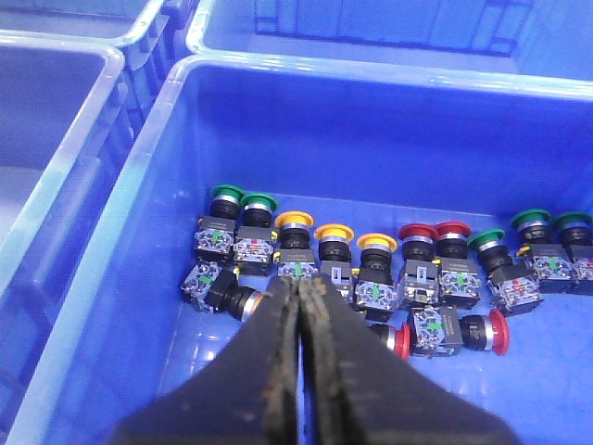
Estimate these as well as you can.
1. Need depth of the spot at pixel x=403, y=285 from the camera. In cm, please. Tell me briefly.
That's 40.3 centimeters.
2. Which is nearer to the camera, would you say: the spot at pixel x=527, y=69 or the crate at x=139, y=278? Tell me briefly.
The crate at x=139, y=278 is closest.
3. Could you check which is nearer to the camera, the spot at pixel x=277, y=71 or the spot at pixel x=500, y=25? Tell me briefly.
The spot at pixel x=277, y=71 sits closer.
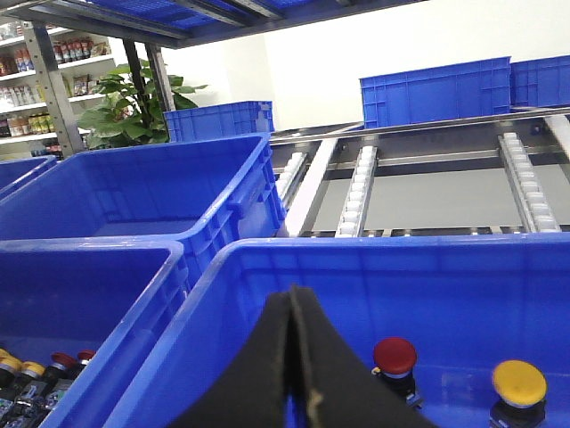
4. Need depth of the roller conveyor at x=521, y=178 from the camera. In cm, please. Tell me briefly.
That's 79.3 centimeters.
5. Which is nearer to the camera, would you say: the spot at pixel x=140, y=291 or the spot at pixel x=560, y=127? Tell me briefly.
The spot at pixel x=140, y=291 is closest.
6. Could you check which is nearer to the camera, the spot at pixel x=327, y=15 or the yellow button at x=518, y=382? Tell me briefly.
The yellow button at x=518, y=382 sits closer.
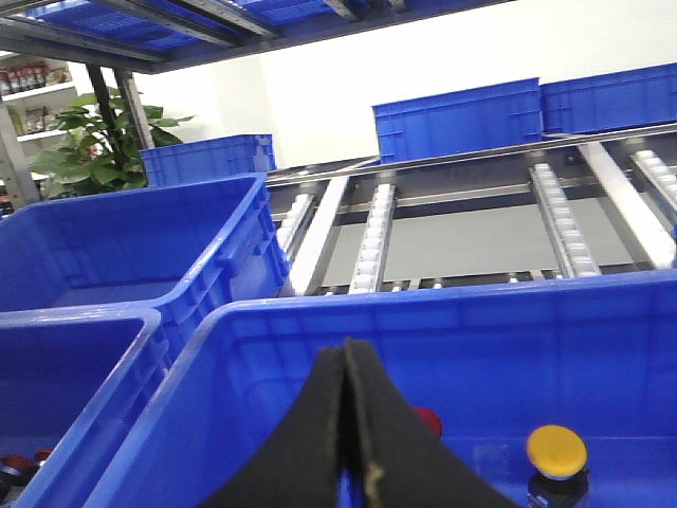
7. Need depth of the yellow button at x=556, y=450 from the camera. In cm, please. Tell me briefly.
That's 36.4 centimeters.
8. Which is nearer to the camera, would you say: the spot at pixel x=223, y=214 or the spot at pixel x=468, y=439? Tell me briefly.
The spot at pixel x=468, y=439 is closest.
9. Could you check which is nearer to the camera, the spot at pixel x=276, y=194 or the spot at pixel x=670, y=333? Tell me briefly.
The spot at pixel x=670, y=333 sits closer.
